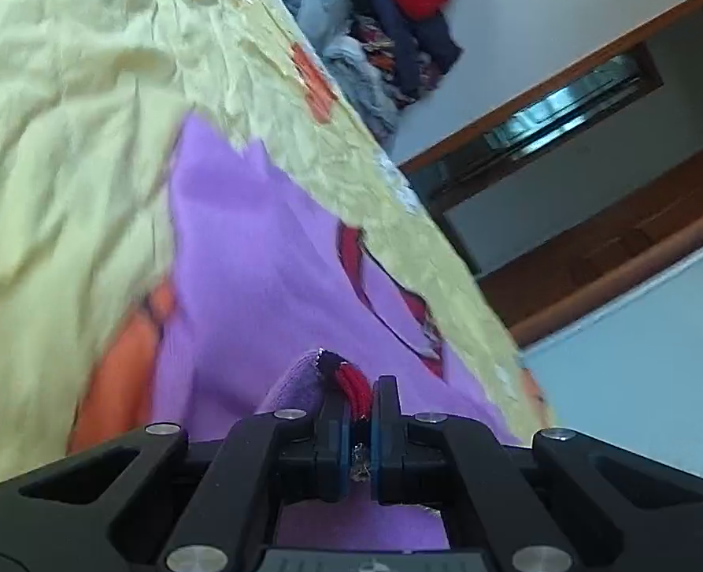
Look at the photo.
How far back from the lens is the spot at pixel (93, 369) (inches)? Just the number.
7.3

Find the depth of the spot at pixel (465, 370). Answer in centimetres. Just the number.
57.9

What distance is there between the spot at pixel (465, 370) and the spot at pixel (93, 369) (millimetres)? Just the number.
446

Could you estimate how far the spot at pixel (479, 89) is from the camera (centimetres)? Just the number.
242.2

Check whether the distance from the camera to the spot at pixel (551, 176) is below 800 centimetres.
yes

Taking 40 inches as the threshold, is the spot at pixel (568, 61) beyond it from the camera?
yes

